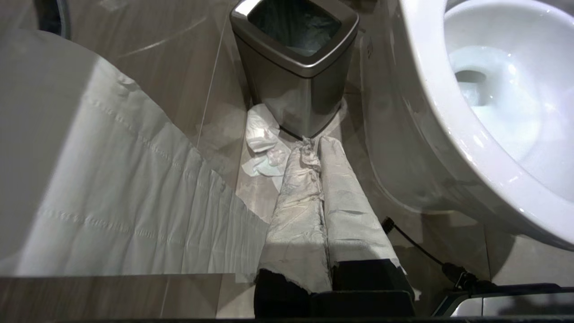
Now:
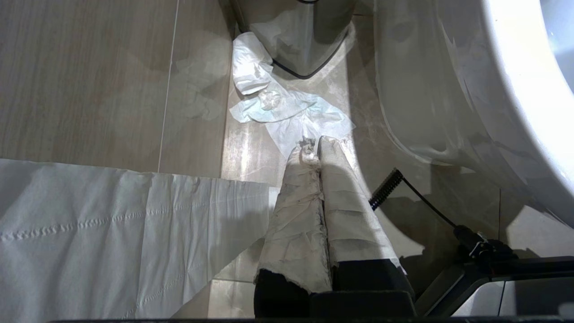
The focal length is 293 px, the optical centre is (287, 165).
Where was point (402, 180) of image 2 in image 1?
[393, 227]
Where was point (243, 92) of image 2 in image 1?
[254, 150]
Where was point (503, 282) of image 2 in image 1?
[481, 299]
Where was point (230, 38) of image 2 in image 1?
[246, 109]
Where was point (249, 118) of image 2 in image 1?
[258, 173]
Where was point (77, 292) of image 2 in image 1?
[166, 202]
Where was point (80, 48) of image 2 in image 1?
[155, 97]
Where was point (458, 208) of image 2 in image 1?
[449, 254]
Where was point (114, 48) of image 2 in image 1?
[171, 101]
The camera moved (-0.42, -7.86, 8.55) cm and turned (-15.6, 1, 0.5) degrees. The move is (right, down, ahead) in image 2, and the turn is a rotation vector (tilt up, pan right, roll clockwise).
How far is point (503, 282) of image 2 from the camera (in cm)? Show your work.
In image 1: (481, 299)
Lens distortion: small
With the camera's turn undone = (481, 299) rotated by (15.6, -1, -0.5) degrees = (460, 209)
Disparity in y = 209 − 282 = -73 px
Pixels from centre = 209 − 165 = 44 px
Depth = (focal length × move down − pixels from centre × move ahead) ÷ disparity = (293 × (-7.86) − 44 × 8.55) ÷ (-73) = (-2302.98 − 376.2) ÷ (-73) = -2679.18 ÷ (-73) = 36.7 cm
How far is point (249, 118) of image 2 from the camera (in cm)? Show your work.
In image 1: (258, 173)
Lens distortion: small
With the camera's turn undone = (258, 173) rotated by (15.6, -1, -0.5) degrees = (252, 92)
Disparity in y = 92 − 118 = -26 px
Pixels from centre = 92 − 165 = -73 px
Depth = (focal length × move down − pixels from centre × move ahead) ÷ disparity = (293 × (-7.86) − (-73) × 8.55) ÷ (-26) = (-2302.98 − (-624.15)) ÷ (-26) = -1678.83 ÷ (-26) = 64.6 cm
